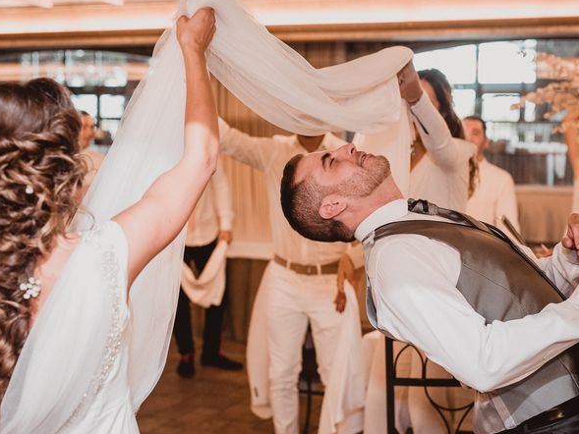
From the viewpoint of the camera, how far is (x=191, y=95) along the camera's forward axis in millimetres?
1840

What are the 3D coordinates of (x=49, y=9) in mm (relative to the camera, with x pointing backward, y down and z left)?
(-7166, -1772, 2044)

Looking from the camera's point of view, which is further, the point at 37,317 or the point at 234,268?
the point at 234,268

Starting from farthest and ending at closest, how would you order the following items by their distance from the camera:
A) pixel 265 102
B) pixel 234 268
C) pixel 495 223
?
pixel 234 268
pixel 495 223
pixel 265 102

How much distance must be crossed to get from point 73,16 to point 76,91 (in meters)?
1.15

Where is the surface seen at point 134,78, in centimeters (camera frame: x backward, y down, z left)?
(-797, -132, 147)

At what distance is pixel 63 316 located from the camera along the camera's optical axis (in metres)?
1.65

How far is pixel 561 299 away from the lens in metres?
2.17

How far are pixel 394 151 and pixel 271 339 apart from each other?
1554 mm

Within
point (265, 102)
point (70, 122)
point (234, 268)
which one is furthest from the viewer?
point (234, 268)

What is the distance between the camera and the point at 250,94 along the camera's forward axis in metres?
2.46

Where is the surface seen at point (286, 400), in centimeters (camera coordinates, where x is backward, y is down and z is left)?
(-422, 92, 1)

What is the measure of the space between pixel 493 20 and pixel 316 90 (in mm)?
3704

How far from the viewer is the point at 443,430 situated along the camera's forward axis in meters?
3.85

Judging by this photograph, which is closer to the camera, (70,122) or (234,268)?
(70,122)

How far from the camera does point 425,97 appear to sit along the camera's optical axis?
311cm

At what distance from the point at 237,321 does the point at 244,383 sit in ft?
4.13

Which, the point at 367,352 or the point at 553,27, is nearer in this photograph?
the point at 367,352

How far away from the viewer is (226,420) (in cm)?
514

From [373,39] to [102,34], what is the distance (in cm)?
227

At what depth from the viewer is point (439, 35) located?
19.8ft

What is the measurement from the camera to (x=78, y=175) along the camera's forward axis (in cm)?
167

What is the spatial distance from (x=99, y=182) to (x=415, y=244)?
790 millimetres
